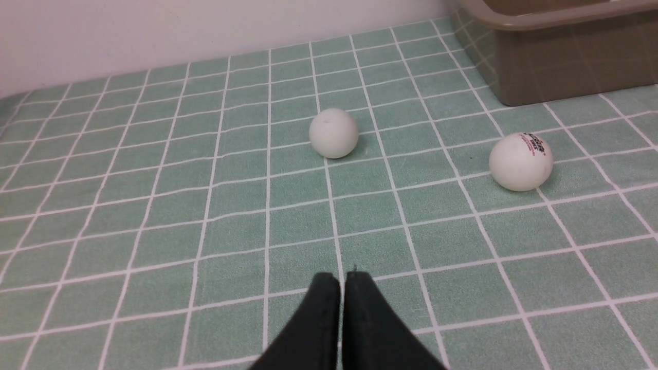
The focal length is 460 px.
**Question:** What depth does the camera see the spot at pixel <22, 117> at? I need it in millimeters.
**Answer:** 513 mm

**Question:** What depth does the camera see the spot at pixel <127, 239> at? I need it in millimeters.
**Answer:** 346 mm

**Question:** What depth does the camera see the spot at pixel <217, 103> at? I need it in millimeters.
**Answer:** 482 mm

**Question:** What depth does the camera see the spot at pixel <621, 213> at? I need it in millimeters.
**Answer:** 306 mm

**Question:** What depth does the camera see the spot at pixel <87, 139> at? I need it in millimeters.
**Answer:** 462 mm

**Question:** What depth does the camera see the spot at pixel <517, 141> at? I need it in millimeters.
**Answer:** 312 mm

